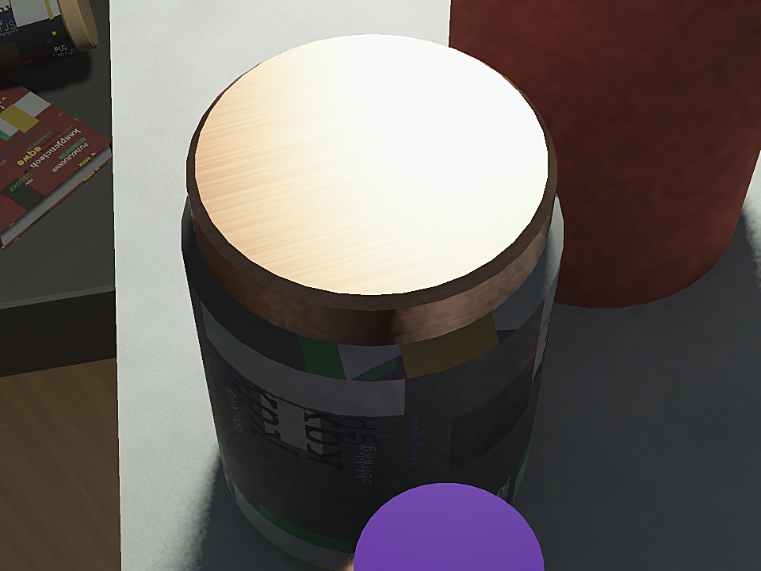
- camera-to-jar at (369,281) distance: 23.9 centimetres.
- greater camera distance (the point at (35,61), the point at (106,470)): The point at (35,61).
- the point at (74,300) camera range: 88.2 centimetres.
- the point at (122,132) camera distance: 41.3 centimetres.
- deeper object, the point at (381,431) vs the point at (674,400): The point at (674,400).
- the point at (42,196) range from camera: 100.4 centimetres.
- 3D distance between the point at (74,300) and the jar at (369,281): 67.3 centimetres.
